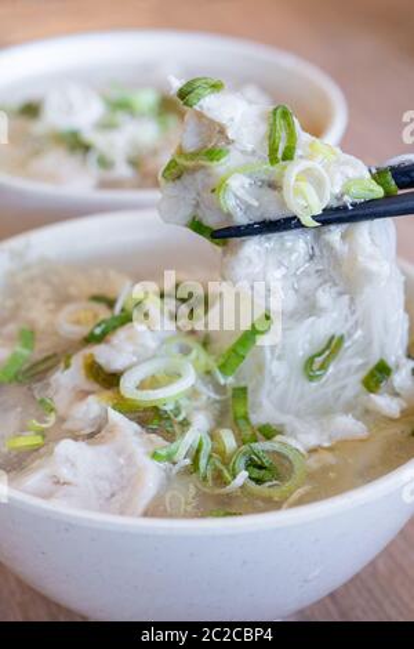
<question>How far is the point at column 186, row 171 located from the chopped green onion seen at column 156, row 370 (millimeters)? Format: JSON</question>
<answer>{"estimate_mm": 67}</answer>
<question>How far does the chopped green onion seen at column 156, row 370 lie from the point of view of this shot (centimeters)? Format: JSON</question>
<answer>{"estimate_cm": 44.1}</answer>
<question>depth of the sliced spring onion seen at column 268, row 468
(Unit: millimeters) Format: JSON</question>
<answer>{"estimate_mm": 416}</answer>
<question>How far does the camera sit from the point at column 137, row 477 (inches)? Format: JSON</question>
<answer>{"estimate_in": 16.0}</answer>
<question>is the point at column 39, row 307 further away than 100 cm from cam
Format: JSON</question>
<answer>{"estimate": false}</answer>
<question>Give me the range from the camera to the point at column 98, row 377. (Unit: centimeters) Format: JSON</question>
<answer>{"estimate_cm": 44.9}</answer>
